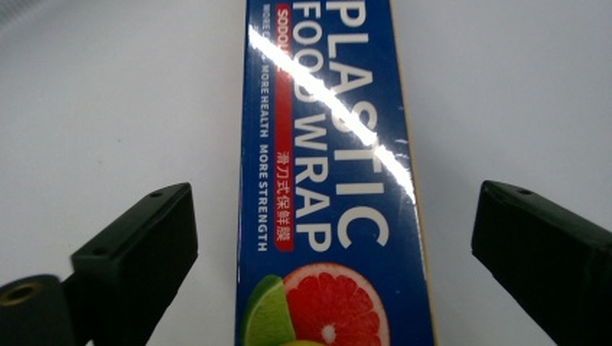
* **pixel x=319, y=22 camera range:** 11 centimetres
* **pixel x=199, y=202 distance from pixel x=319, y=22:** 9 centimetres
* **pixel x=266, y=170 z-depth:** 9 centimetres
